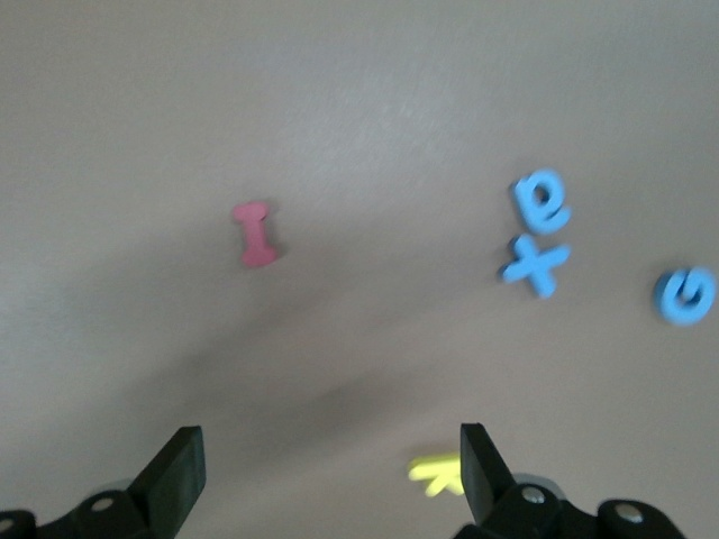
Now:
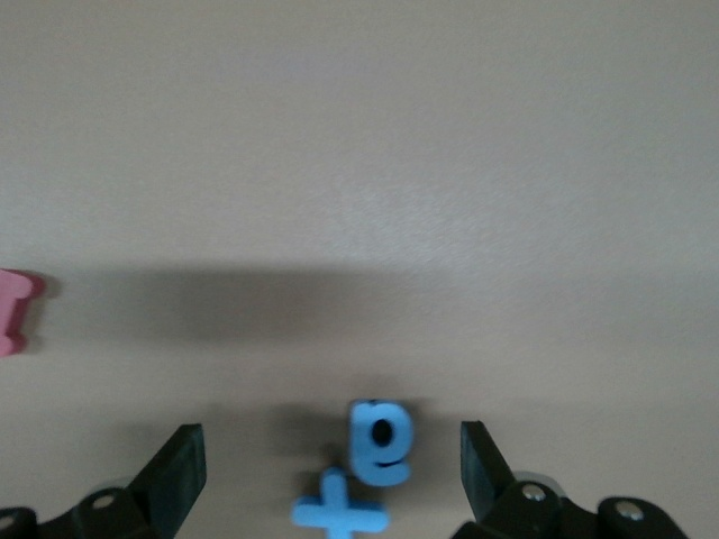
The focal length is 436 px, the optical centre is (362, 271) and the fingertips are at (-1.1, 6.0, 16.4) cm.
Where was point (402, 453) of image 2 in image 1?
[560, 200]
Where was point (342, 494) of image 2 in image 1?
[531, 248]
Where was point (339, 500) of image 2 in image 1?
[531, 252]
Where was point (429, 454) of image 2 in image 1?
[580, 193]
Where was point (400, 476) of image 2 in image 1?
[565, 217]
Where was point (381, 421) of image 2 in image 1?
[537, 187]
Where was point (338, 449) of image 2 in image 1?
[516, 221]
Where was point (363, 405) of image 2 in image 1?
[519, 184]
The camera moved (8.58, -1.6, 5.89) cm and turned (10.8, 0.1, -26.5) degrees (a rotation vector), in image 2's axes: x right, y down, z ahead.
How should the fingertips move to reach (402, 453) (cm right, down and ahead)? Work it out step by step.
Same point in image 1: (560, 200)
Lens distortion: small
Without the rotation = (560, 200) rotated by (-10.8, -0.1, 26.5) degrees = (553, 376)
Parallax in x = 553 - 402 = 151 px
Pixels from centre = 553 - 362 = 191 px
Depth = (focal length × move right - pixels from centre × move ahead) / parallax = (436 × 8.58 - 191 × 5.89) / 151 = (3740.88 - 1124.99) / 151 = 2615.89 / 151 = 17.3 cm
Right of the camera = (x - centre x) × depth / focal length = (402 - 362) × 17.3 / 436 = 1.6 cm
Down from the camera = (y - centre y) × depth / focal length = (453 - 271) × 17.3 / 436 = 7.2 cm
Offset = (right, down, depth) - fingertips = (1.6, 7.2, 17.3) - (-1.1, 6.0, 16.4) = (2.7, 1.2, 0.9) cm
Between the fingers? maybe
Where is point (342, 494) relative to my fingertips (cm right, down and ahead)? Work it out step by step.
Same point in image 1: (531, 248)
Lens distortion: small
Without the rotation = (531, 248) rotated by (-10.8, -0.1, 26.5) degrees = (508, 408)
Parallax in x = 508 - 342 = 166 px
Pixels from centre = 508 - 362 = 146 px
Depth = (focal length × move right - pixels from centre × move ahead) / parallax = (436 × 8.58 - 146 × 5.89) / 166 = (3740.88 - 859.94) / 166 = 2880.94 / 166 = 17.4 cm
Right of the camera = (x - centre x) × depth / focal length = (342 - 362) × 17.4 / 436 = -0.8 cm
Down from the camera = (y - centre y) × depth / focal length = (494 - 271) × 17.4 / 436 = 8.9 cm
Offset = (right, down, depth) - fingertips = (-0.8, 8.9, 17.4) - (-1.1, 6.0, 16.4) = (0.3, 2.9, 1.0) cm
Between the fingers? no
